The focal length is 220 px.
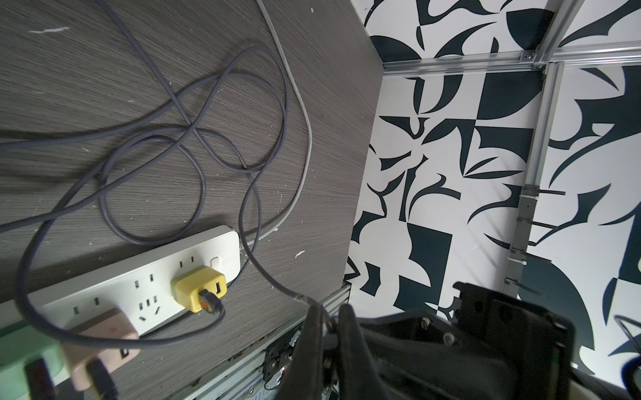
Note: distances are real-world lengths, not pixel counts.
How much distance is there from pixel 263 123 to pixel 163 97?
0.141 m

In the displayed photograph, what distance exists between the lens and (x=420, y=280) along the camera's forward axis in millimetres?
717

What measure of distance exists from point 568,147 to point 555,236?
0.212 metres

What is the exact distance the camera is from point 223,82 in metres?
0.291

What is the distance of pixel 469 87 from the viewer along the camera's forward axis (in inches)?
26.91

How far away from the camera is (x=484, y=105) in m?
0.661

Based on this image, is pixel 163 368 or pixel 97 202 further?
pixel 163 368

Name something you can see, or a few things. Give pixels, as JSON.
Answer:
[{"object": "grey cable", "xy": [274, 281]}]

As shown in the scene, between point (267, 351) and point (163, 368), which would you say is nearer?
point (163, 368)

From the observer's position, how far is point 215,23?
0.880 feet

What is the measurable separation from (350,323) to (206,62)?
0.308 meters

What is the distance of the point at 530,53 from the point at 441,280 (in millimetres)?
640

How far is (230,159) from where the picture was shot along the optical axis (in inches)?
12.61

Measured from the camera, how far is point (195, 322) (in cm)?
32.2

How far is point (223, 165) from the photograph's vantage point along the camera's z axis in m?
0.309

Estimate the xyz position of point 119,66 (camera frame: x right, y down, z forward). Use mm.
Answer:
(-190, -108, 204)

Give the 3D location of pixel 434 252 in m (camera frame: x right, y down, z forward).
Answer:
(0.338, 0.176, 0.703)

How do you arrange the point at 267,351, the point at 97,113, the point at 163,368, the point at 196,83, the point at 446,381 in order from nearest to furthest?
the point at 446,381 < the point at 97,113 < the point at 196,83 < the point at 163,368 < the point at 267,351
